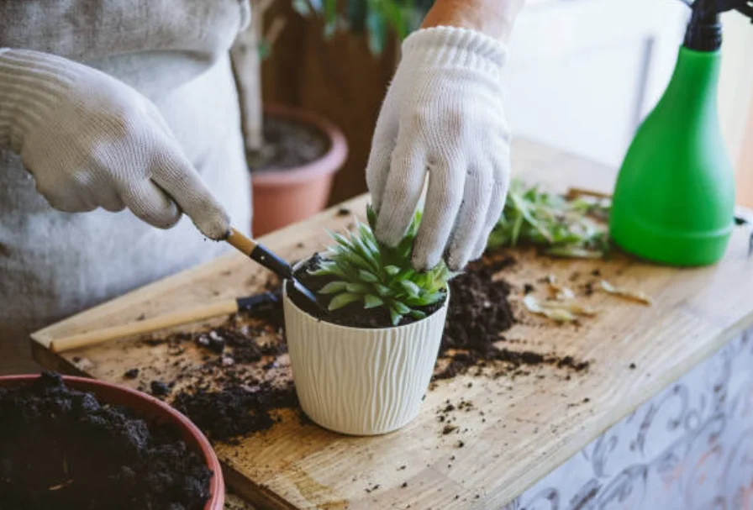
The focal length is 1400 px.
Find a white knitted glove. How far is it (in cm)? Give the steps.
Location: (442, 146)
Opposite edges: (430, 267), (452, 28)
Size in pixels = √((452 − 430)² + (267 − 28)²) = 240 px
Actual size ≈ 18.5 cm
Distance from the camera = focal length × actual size ÷ size in pixels = 1400 × 18.5 ÷ 240 = 107.9 cm
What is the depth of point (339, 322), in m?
1.048
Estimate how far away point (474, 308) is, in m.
1.239
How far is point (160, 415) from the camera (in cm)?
100.0
